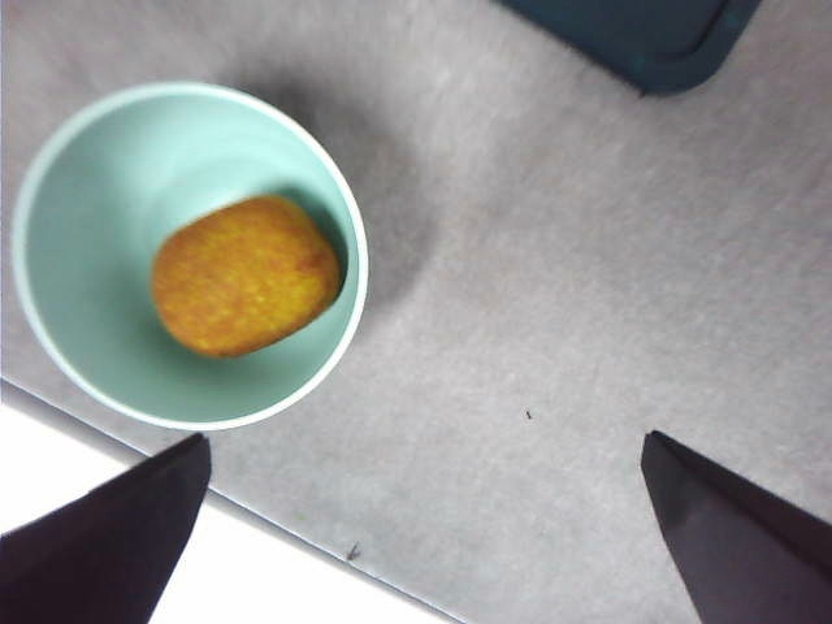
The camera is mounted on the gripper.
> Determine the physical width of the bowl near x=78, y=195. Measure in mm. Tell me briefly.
The real width of the bowl near x=78, y=195 is roughly 123 millimeters.
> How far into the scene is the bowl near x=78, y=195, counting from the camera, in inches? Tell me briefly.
The camera is separated from the bowl near x=78, y=195 by 9 inches.
